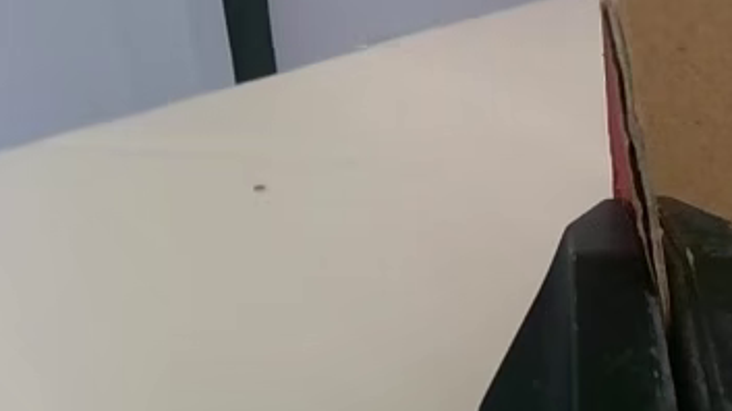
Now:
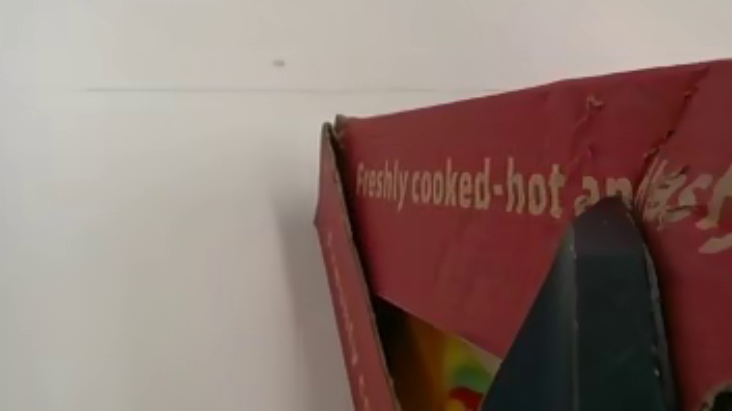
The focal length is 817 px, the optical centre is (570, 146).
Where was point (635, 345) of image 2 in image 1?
on the gripper
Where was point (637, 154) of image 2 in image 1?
moved
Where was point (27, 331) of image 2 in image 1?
out of view
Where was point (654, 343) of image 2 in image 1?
on the gripper
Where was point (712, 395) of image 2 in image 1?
on the gripper
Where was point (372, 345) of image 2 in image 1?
out of view
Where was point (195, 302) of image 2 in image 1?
out of view
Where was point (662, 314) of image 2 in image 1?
on the gripper
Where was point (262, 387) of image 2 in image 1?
out of view
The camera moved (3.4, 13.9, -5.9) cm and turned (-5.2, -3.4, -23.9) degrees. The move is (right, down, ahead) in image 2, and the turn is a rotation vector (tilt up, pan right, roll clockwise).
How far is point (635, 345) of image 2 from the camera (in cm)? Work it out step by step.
Match in image 1: it moves with the camera, so can't triangulate
Depth ≈ 6.4 cm
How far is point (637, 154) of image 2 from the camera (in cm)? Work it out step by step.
Match in image 1: it moved, so can't triangulate
Depth ≈ 9.7 cm
